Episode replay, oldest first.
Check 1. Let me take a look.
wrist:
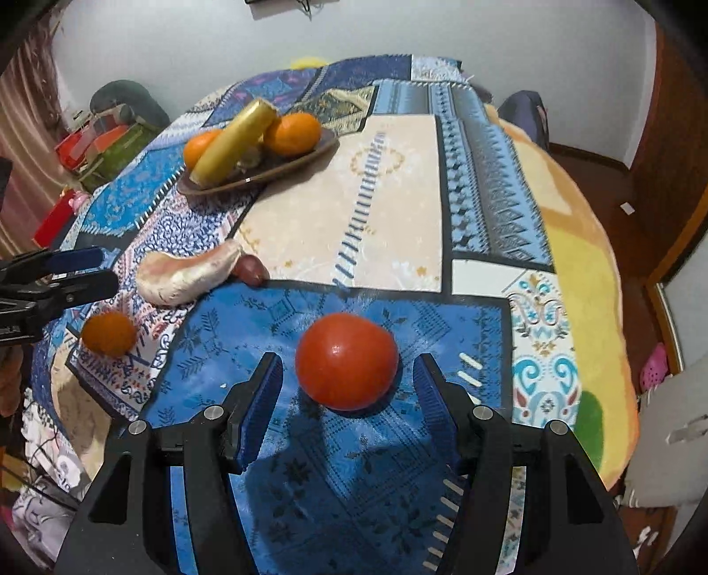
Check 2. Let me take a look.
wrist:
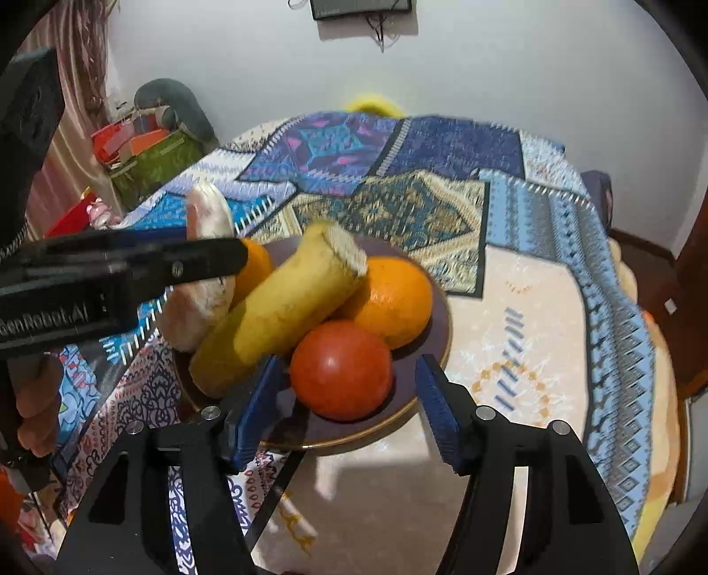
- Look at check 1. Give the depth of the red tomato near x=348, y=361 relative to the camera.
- I'd estimate 11.3 cm.
